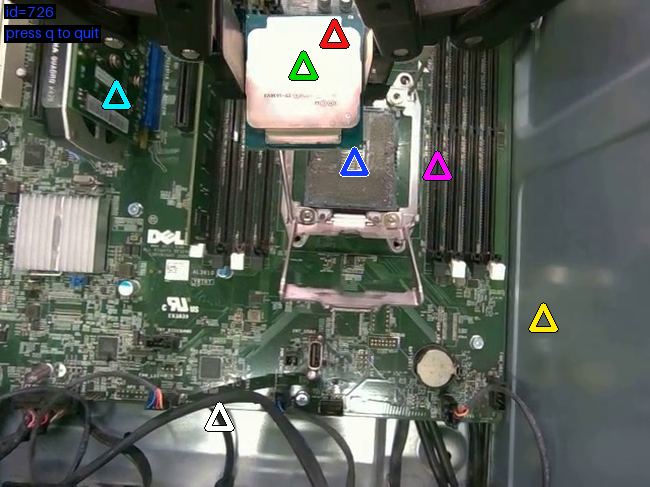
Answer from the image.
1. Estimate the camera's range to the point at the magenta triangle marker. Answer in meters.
0.228 m
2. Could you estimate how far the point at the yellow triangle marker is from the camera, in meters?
0.192 m
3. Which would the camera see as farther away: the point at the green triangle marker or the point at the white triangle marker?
the point at the white triangle marker
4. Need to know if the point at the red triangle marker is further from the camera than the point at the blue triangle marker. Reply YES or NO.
NO
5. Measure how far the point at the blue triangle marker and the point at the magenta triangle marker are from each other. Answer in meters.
0.047 m
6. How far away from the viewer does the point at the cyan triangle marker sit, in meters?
0.190 m
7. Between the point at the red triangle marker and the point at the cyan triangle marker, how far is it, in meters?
0.112 m
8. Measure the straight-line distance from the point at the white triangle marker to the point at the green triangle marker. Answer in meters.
0.189 m
